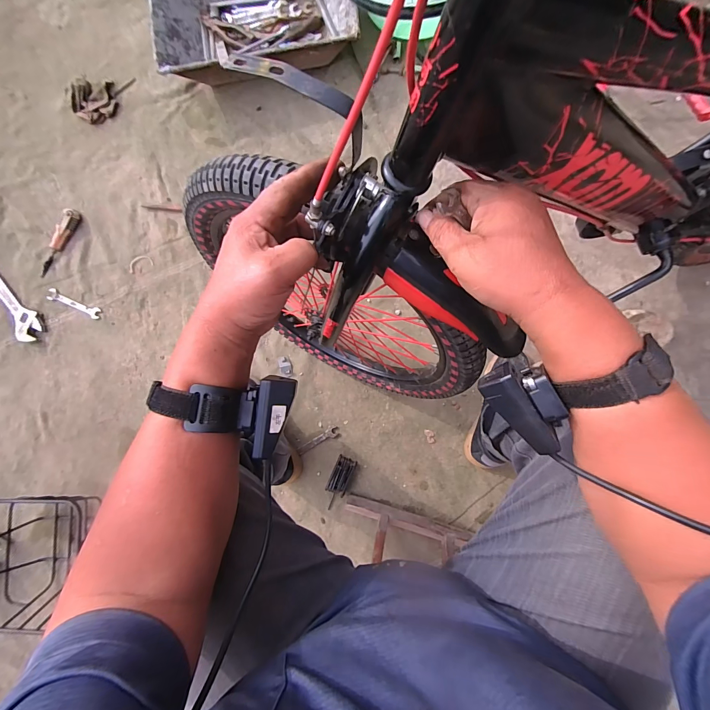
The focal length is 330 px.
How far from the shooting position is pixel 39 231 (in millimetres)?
819

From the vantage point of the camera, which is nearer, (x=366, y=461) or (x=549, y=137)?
(x=549, y=137)

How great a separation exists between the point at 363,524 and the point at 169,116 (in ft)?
3.603

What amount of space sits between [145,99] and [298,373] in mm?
791

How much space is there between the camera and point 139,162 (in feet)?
2.688

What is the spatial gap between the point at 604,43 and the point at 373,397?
66.4 centimetres

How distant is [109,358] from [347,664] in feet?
2.810

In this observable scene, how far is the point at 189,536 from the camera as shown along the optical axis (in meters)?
0.238

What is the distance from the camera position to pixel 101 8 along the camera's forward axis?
2.702ft

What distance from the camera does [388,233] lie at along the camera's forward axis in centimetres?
27.6

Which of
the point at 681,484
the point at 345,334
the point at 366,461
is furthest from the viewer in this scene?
the point at 366,461

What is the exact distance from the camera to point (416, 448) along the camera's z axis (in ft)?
2.480

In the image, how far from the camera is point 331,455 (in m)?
0.767

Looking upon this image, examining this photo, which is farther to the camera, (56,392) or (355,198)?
(56,392)

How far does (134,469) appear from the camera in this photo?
0.238 meters

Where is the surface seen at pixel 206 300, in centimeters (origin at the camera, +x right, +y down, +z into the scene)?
(-11.4, -4.1, 25.1)

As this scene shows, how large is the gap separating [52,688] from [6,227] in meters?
1.072

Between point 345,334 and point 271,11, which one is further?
point 271,11

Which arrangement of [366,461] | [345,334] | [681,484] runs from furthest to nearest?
[366,461] → [345,334] → [681,484]

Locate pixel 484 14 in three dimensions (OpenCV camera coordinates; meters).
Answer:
(0.057, -0.151, 0.146)

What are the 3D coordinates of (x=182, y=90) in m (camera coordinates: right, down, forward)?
(-0.433, -0.665, 0.828)

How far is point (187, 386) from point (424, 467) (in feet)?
2.040

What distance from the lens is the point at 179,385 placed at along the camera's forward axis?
249 mm
